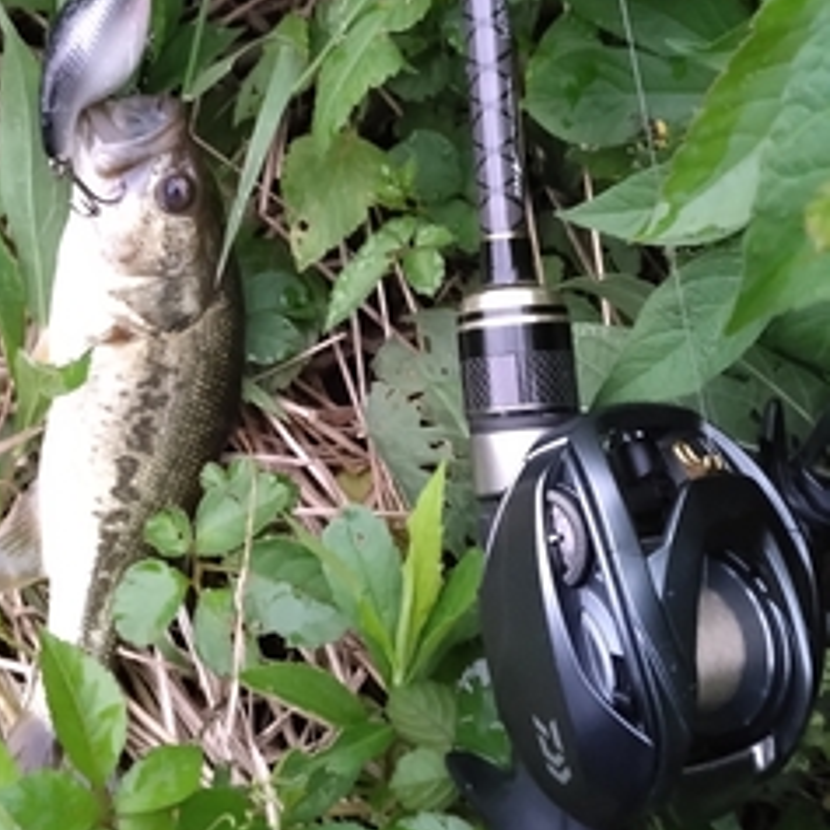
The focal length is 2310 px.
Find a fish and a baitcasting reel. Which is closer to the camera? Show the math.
Fish: pixel (127, 383), depth: about 66.2 cm
Baitcasting reel: pixel (649, 618), depth: about 51.5 cm
Comparison: 51.5 < 66.2
Closer to the camera: baitcasting reel
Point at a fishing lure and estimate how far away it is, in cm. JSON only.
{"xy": [92, 50], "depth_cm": 63.7}
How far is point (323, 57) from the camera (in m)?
0.64
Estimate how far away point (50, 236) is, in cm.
66.3
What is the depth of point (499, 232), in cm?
59.8
